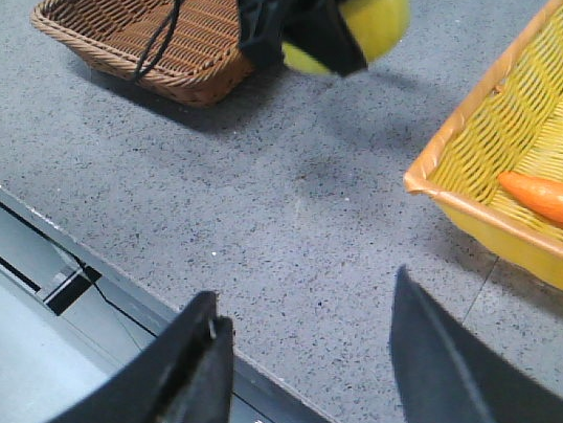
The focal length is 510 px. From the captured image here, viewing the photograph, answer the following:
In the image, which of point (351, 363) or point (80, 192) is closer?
point (351, 363)

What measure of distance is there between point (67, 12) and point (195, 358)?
564 millimetres

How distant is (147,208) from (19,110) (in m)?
0.21

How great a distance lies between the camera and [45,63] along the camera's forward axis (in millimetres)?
586

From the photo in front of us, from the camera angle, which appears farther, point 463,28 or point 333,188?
point 463,28

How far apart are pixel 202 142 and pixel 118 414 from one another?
41.8 centimetres

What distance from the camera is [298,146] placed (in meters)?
0.46

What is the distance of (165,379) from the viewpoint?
0.08 m

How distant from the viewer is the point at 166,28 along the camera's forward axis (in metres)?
0.59

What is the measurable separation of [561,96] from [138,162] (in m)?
0.38

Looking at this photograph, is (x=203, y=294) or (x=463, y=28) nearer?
(x=203, y=294)

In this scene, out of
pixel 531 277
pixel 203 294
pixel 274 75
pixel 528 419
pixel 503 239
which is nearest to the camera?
pixel 528 419

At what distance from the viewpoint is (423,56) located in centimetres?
52.6

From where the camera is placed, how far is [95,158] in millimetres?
477

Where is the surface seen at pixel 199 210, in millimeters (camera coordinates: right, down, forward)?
(-67, -1, 424)

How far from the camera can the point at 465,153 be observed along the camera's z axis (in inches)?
13.93

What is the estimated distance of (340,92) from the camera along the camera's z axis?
1.648 ft

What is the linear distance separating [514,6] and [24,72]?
0.55 metres

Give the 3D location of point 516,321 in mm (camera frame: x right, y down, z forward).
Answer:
(152, 71, 335)

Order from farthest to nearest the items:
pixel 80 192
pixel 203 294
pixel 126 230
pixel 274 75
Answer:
pixel 274 75 → pixel 80 192 → pixel 126 230 → pixel 203 294

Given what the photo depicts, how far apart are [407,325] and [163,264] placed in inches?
12.46

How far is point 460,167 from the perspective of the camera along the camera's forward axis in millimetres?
350

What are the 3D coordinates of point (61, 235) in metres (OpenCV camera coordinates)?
(-0.179, 0.019, 0.430)
